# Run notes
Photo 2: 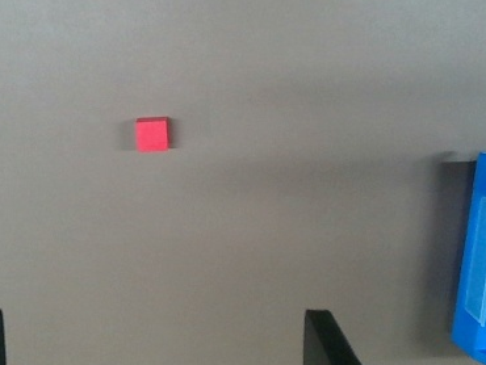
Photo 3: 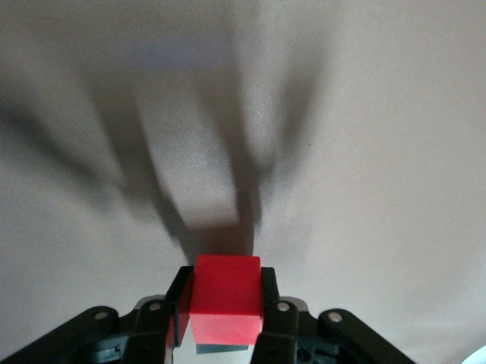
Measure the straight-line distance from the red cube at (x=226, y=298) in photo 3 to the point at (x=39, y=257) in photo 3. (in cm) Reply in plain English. The red cube at (x=226, y=298) in photo 3 and the point at (x=39, y=257) in photo 3 are 10.4 cm apart.
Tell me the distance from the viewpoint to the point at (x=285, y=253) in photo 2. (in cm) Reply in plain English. Looking through the camera, the point at (x=285, y=253) in photo 2 is about 65.2 cm away.
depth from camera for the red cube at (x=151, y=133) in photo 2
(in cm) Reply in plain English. The picture puts the red cube at (x=151, y=133) in photo 2 at a depth of 56.8 cm.
